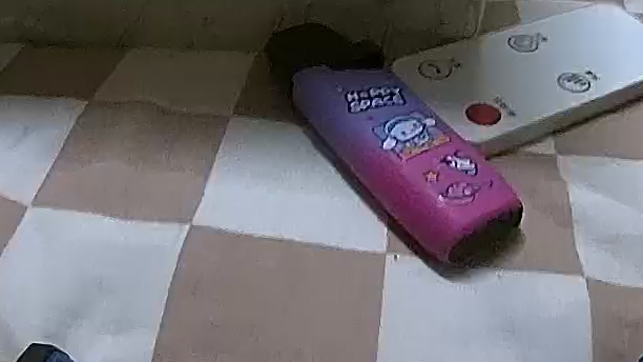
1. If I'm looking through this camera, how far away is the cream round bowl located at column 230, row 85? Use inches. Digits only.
No cream round bowl visible
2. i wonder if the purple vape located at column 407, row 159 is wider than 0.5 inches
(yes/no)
Yes
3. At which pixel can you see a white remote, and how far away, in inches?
column 543, row 84, 6.3 inches
